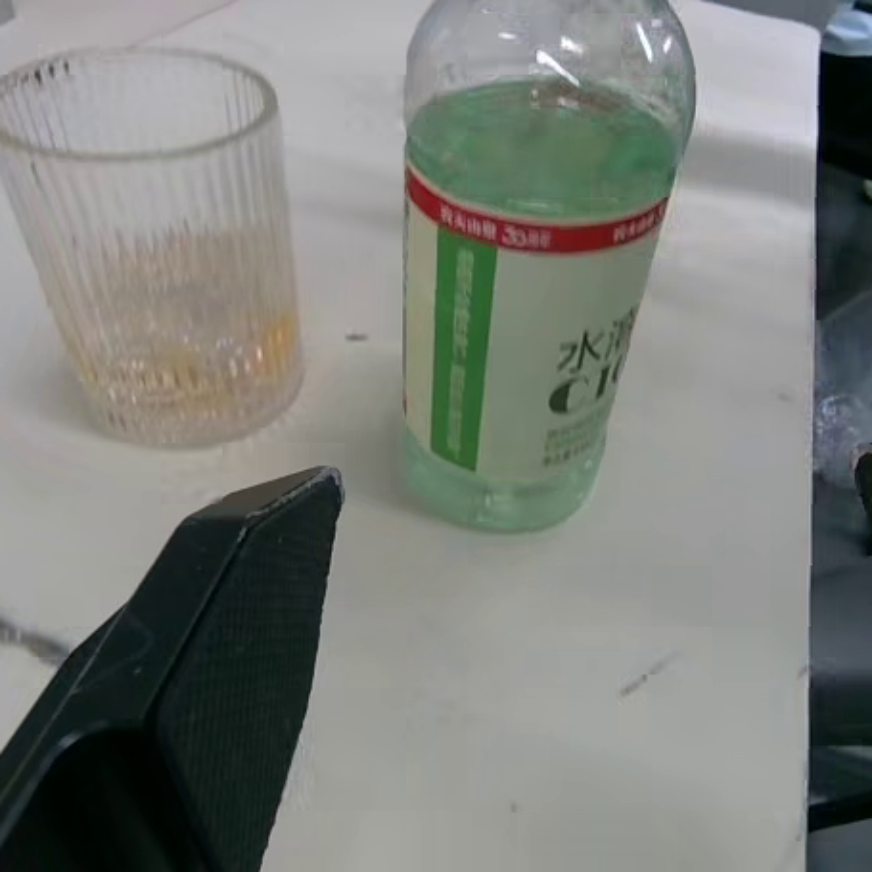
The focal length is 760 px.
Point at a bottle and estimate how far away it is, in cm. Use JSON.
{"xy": [552, 68], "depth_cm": 14.1}
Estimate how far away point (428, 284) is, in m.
0.167
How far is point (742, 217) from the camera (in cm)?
36.9
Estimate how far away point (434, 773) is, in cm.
16.6
